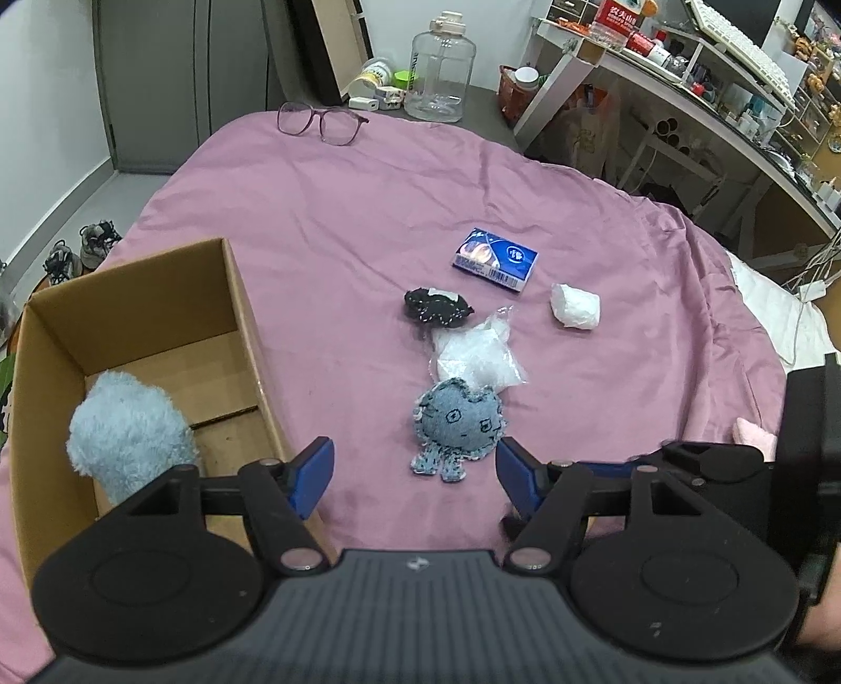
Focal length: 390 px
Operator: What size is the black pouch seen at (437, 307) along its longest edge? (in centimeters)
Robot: It measures roughly 5.4 cm.
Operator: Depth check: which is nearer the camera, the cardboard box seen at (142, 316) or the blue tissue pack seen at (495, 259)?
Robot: the cardboard box
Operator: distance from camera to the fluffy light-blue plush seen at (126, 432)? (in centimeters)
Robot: The depth is 15.5 cm.
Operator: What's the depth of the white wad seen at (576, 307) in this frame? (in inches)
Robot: About 12.8 in from the camera.
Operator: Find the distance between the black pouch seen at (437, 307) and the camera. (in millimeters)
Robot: 303 mm or so.
